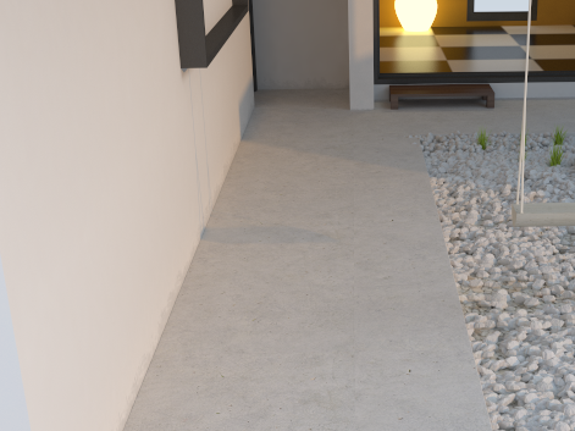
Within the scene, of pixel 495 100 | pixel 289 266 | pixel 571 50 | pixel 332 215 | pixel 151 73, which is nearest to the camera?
pixel 151 73

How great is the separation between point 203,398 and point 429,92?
15.1 ft

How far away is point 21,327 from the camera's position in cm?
227

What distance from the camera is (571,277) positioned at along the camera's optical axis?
14.3ft

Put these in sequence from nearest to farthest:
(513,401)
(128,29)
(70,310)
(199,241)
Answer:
1. (70,310)
2. (513,401)
3. (128,29)
4. (199,241)

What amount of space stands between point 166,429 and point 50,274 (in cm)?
81

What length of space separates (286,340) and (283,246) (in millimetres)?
1052

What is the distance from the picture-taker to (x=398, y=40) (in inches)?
381

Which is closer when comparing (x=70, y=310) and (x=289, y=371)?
(x=70, y=310)

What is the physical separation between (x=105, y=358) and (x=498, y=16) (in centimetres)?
816

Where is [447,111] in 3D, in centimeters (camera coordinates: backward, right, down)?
(-741, 108, -69)

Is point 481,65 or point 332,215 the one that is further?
point 481,65

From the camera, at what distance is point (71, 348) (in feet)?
8.68

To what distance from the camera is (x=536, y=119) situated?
711 cm

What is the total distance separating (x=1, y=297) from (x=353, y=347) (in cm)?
168

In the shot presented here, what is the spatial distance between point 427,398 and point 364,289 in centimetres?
99

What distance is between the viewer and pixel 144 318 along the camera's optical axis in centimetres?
355

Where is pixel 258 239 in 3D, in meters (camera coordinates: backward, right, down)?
(-4.85, -0.13, 0.11)

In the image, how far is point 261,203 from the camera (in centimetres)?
542

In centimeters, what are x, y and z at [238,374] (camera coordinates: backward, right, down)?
(-349, -16, 51)

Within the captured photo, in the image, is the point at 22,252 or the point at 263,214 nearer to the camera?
the point at 22,252

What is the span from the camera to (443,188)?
5.66 metres

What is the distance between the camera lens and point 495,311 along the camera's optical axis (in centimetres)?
401
